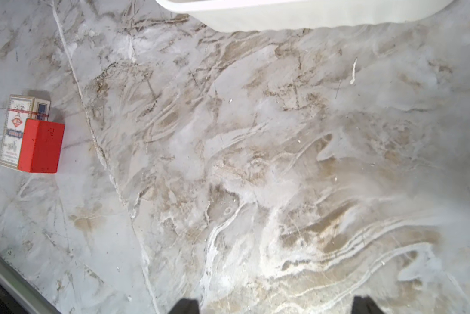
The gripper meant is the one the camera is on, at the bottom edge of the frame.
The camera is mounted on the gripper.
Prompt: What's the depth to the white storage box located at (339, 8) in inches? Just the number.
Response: 7.3

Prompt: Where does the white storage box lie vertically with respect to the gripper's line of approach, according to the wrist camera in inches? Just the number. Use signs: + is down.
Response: -3.1

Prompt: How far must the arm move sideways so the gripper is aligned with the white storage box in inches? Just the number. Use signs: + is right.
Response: 1.5

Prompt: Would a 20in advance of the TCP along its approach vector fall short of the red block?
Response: No.

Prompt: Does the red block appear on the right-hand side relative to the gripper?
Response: No.

